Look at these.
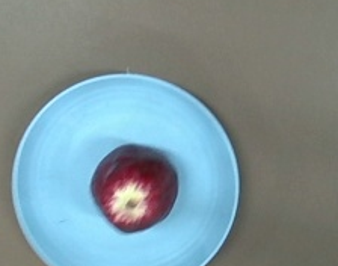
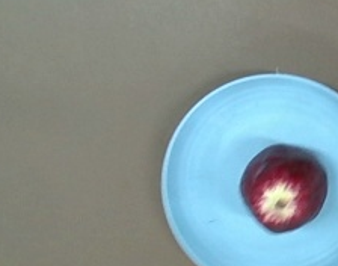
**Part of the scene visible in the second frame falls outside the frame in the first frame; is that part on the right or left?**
Left

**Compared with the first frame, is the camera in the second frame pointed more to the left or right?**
Left

